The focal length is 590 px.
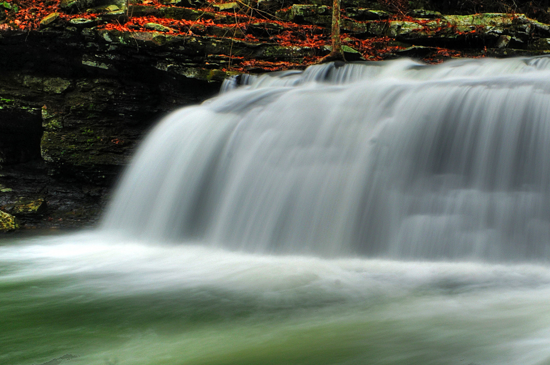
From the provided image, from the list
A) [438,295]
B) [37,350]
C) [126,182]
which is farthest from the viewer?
[126,182]

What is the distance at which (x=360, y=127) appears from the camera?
8.49m

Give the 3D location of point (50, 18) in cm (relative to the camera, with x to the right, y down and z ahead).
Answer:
(-354, -263, 1034)

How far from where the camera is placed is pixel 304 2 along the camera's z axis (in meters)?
14.2

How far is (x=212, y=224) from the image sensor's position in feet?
28.8

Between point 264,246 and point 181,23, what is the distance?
4.90 metres

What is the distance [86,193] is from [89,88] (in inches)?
74.1

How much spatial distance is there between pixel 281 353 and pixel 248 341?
1.35ft

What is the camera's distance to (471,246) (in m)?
6.80

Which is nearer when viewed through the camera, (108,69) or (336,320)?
(336,320)

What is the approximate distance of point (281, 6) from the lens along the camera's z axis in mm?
13164

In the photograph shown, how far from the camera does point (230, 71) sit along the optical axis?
1069cm

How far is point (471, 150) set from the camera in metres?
7.50

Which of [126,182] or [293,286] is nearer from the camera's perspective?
[293,286]

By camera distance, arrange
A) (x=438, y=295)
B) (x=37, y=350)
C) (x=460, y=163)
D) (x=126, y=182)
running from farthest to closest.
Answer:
(x=126, y=182), (x=460, y=163), (x=438, y=295), (x=37, y=350)

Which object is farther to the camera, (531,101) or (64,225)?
(64,225)

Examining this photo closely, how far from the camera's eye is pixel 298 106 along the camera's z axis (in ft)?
30.2

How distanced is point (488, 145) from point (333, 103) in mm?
2525

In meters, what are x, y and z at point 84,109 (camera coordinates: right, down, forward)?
(-3.22, -1.24, 10.94)

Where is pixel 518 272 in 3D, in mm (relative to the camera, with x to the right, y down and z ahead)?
(2663, 989, 6143)

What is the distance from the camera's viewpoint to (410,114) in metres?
8.20

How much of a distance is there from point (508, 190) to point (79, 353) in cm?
511

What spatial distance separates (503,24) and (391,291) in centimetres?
818
